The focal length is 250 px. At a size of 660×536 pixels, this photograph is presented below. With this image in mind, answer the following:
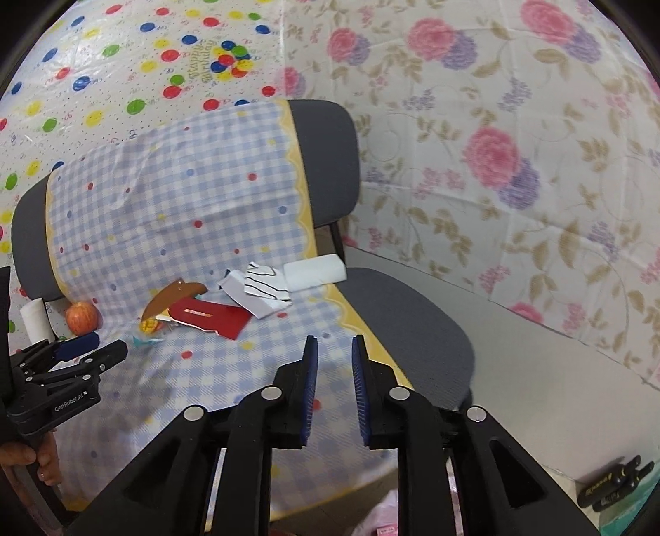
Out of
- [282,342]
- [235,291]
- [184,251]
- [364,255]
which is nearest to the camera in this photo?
[282,342]

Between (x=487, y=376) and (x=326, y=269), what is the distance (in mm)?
457

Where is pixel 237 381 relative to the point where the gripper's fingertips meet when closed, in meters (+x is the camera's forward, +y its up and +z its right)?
(0.118, -0.072, -0.104)

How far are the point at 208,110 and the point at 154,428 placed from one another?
732 mm

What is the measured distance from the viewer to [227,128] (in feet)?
1.257

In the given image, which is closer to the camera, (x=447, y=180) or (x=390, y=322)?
(x=390, y=322)

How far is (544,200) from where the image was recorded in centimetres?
29.3

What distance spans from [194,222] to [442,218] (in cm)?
47.5

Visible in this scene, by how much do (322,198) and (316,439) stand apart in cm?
40.1

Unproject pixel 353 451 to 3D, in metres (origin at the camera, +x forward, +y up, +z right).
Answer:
(0.184, -0.146, 0.018)

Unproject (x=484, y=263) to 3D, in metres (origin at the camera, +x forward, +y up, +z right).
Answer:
(0.428, 0.035, 0.294)

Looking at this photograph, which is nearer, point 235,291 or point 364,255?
point 235,291

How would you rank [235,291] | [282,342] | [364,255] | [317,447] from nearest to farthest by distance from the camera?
1. [317,447]
2. [282,342]
3. [235,291]
4. [364,255]

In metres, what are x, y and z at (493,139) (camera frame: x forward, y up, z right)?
(0.322, 0.244, 0.275)

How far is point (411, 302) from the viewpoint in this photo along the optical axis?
356 mm

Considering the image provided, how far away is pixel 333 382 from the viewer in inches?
9.68

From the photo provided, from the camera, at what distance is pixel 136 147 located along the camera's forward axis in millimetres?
317

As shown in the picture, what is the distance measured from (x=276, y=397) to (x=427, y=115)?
0.523 m

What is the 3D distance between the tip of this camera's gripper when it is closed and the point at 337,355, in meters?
0.158

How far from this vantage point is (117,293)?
36.1 centimetres

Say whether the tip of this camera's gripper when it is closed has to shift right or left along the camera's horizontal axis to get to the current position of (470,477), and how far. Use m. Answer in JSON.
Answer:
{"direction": "right", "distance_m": 0.036}

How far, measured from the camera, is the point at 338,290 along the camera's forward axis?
1.343 feet

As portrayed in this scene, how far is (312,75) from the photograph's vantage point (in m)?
0.548

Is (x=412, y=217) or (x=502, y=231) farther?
(x=412, y=217)

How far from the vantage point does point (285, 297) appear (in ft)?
1.251

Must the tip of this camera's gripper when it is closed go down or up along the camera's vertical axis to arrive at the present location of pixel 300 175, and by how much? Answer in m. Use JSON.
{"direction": "up", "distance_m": 0.231}

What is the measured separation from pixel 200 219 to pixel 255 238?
0.366 feet
